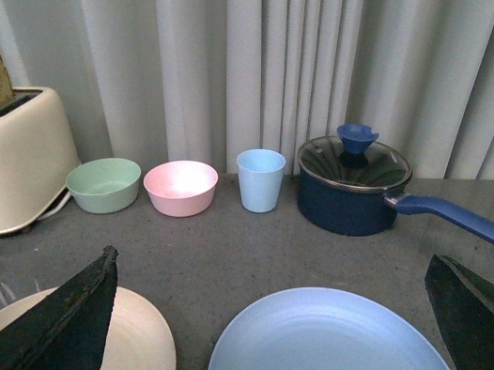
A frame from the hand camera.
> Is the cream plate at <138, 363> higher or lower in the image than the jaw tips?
lower
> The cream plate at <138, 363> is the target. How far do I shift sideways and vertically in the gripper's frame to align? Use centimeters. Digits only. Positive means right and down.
-10.3, 25.9
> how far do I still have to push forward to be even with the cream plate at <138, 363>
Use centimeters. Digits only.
14.3
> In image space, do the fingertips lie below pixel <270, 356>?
no
